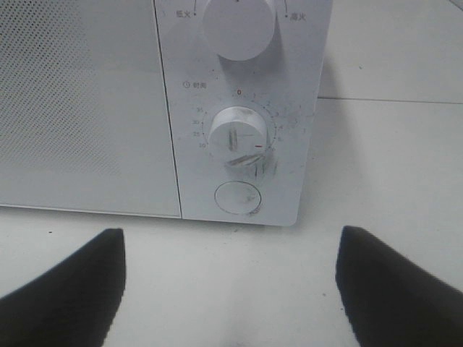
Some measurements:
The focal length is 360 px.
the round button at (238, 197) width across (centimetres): 3.5
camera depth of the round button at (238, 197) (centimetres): 27.6
